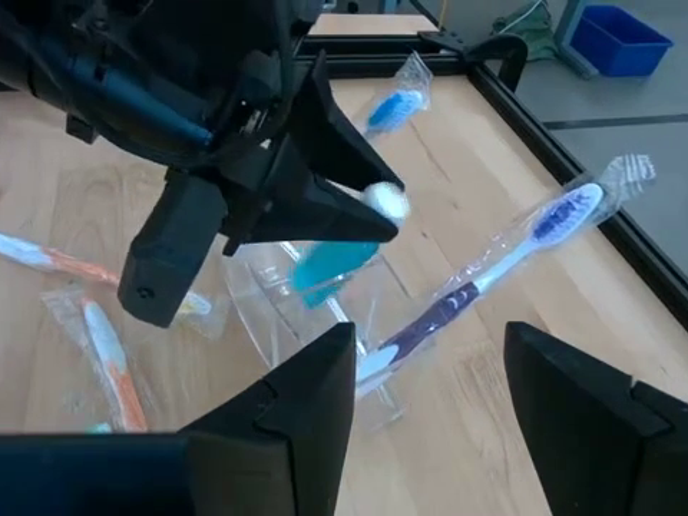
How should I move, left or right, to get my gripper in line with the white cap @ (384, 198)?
left
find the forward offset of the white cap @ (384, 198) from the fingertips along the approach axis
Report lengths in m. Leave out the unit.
0.132
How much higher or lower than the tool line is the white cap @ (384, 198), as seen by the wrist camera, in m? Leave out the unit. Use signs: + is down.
-0.004
